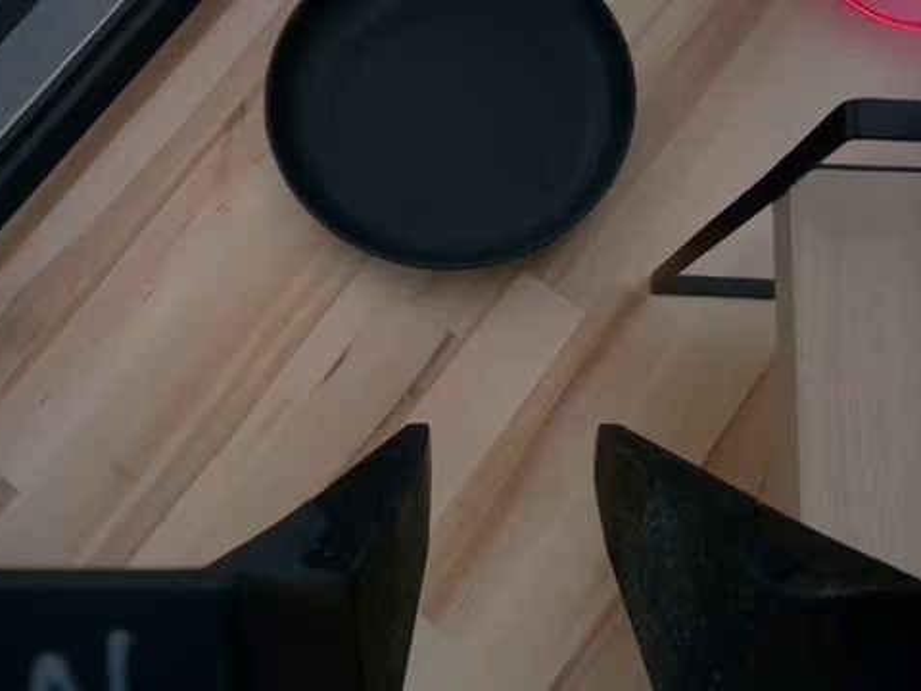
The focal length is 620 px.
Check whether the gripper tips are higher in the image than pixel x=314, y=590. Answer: yes
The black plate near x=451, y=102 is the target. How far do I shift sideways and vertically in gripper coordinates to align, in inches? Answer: 0.8 to the left / 2.7 up
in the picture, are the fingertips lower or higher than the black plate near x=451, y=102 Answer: lower
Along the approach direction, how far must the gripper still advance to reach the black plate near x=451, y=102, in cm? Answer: 28.0
